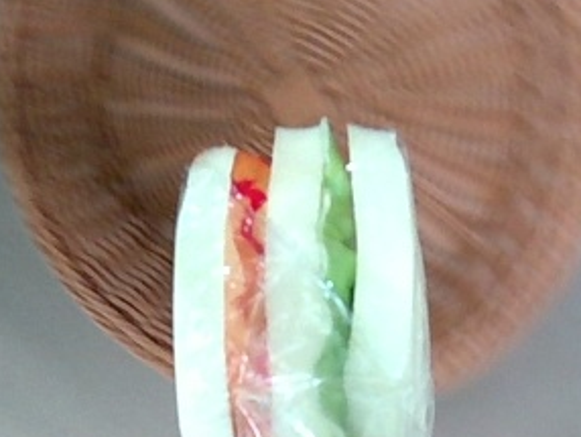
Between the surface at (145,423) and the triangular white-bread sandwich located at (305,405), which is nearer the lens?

Pretty sure it's the triangular white-bread sandwich located at (305,405).

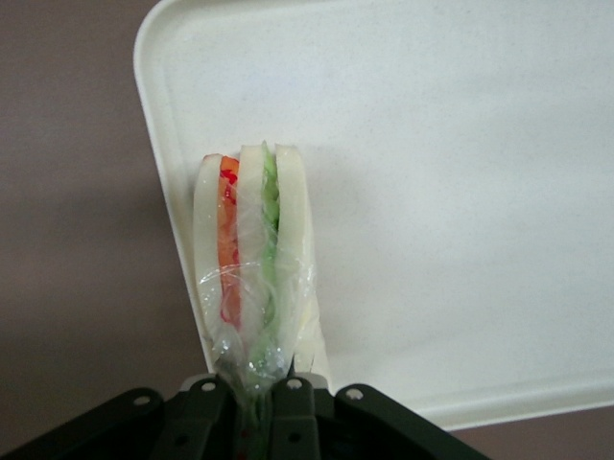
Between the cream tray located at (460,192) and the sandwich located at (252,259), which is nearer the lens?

Pretty sure it's the sandwich.

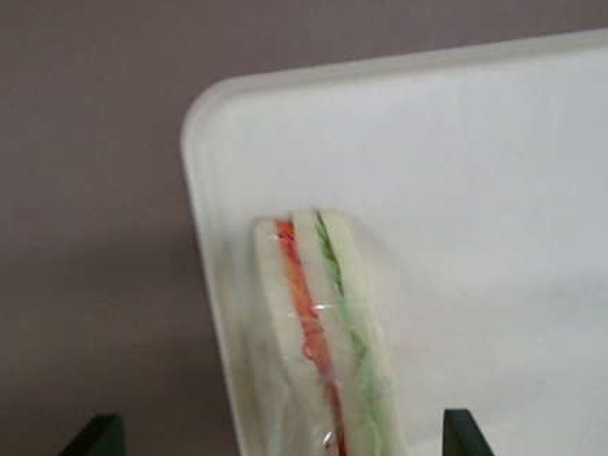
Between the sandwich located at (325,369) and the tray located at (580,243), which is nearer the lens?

Pretty sure it's the sandwich.

